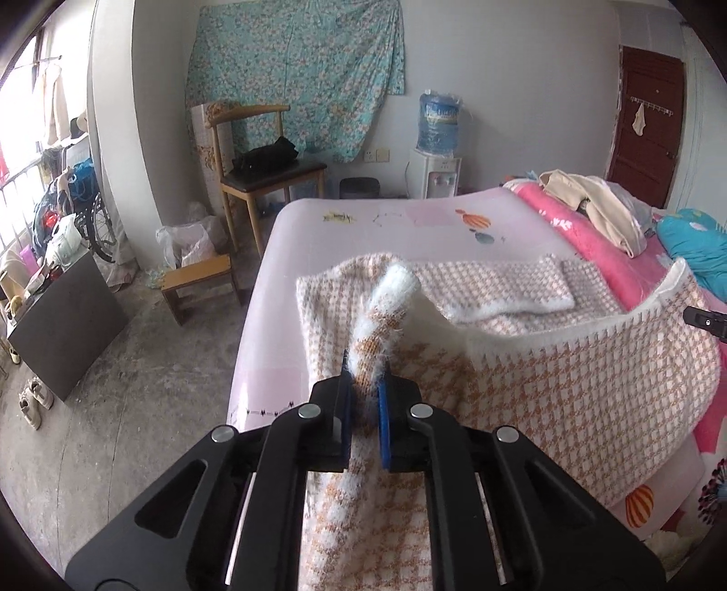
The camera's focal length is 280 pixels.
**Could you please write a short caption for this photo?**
A robot gripper holds up part of a fuzzy patterned garment over a pale pink surface in a lived-in room.

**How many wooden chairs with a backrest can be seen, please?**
Just one

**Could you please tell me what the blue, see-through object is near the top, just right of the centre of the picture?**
It is a large water bottle sitting on top of a white water dispenser.

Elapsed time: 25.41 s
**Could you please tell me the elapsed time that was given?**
25.41 s

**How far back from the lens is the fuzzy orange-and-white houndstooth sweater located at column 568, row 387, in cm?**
roughly 13.0 centimetres

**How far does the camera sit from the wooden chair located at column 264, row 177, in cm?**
roughly 100.0 centimetres

